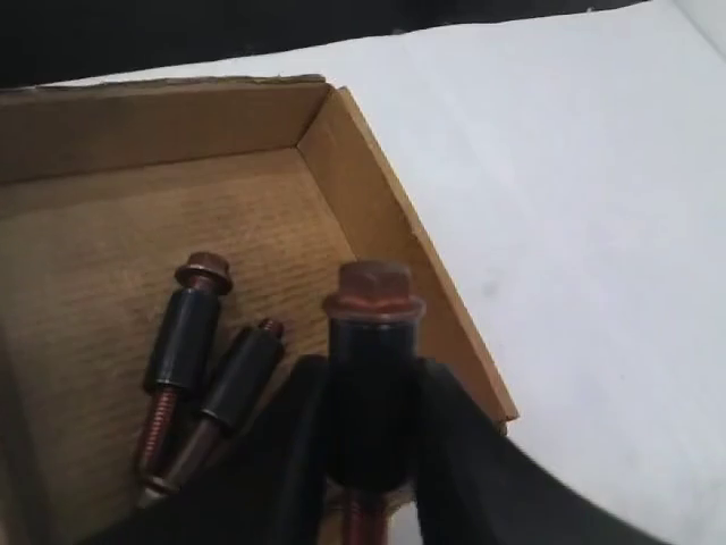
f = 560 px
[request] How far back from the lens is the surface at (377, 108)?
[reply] 12.1 inches
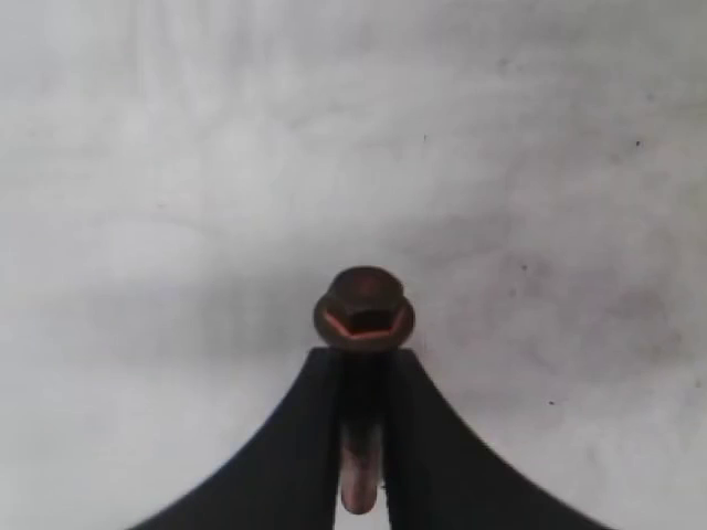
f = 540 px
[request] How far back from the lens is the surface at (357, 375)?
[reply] 4.2 inches
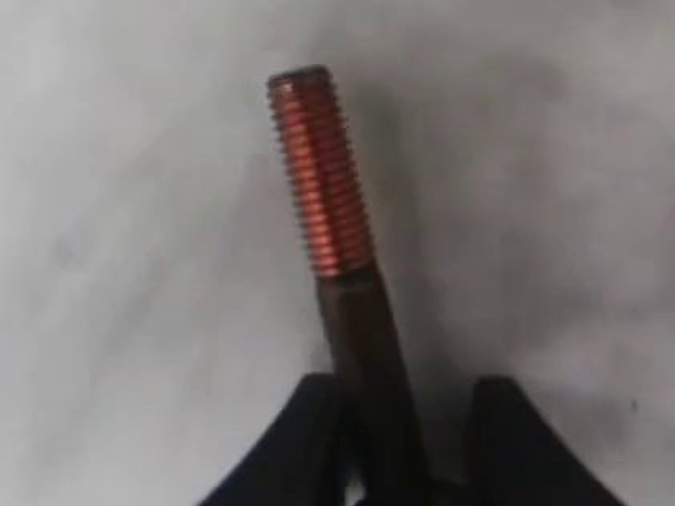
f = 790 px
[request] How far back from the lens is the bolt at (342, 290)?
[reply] 4.0 inches
